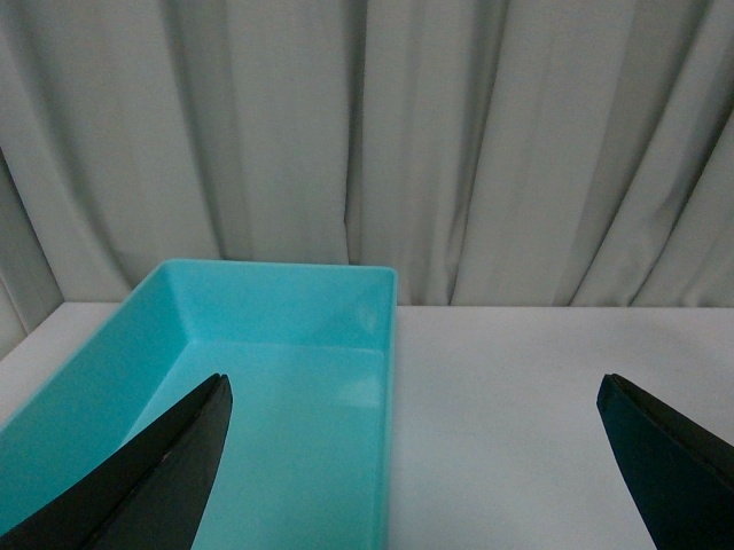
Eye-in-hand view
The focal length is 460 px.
### how much do i slide the jaws over and up or down so they're lined up on the turquoise bin at pixel (171, 378)
Use centimeters.
21 cm to the left, 25 cm down

### 20 cm forward along the gripper axis — would that still leave it short of the turquoise bin at pixel (171, 378)?
yes

